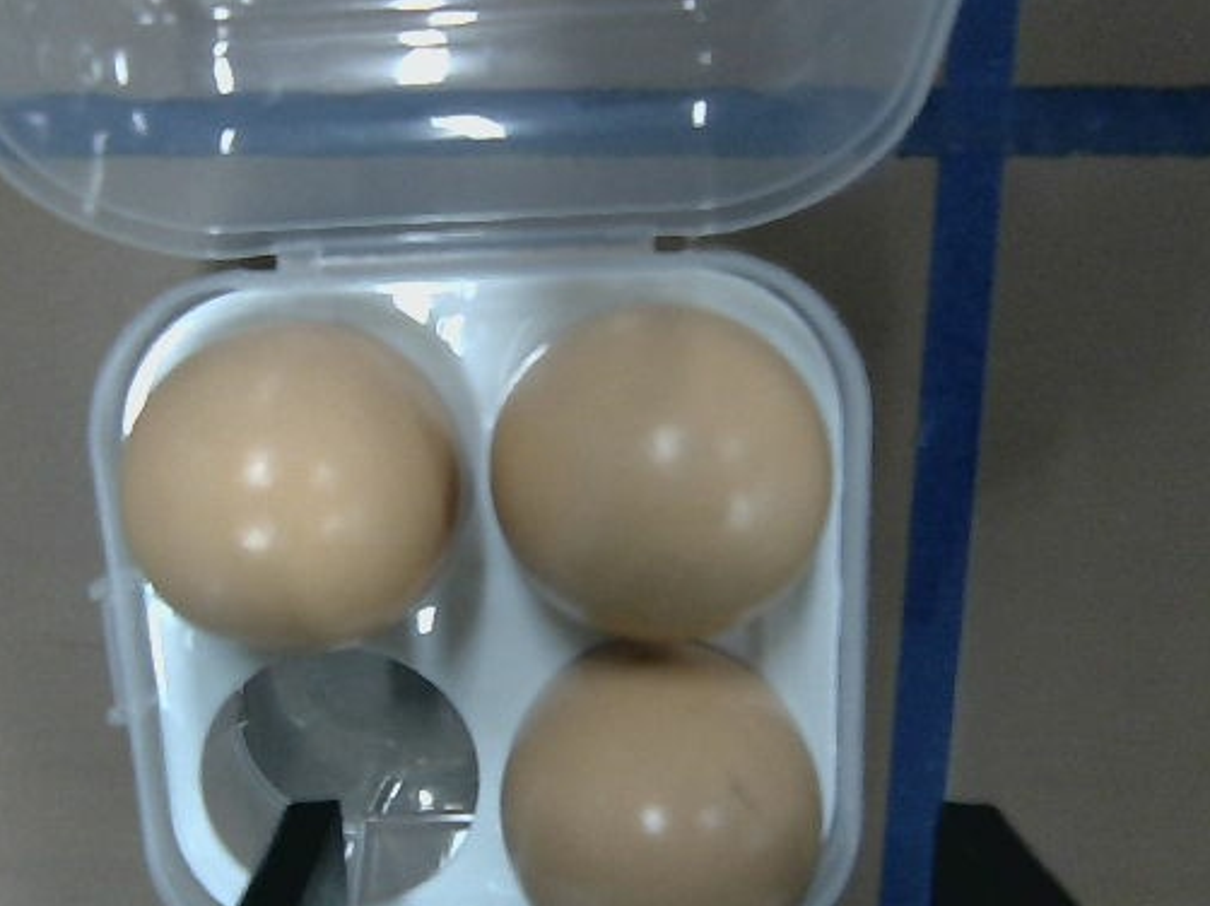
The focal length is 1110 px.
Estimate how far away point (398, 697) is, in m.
0.177
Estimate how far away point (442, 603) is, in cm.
15.8
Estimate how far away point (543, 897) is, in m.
0.145
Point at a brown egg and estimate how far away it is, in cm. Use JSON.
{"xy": [659, 784], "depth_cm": 13.6}
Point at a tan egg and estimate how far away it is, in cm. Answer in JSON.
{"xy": [659, 446], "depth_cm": 12.3}
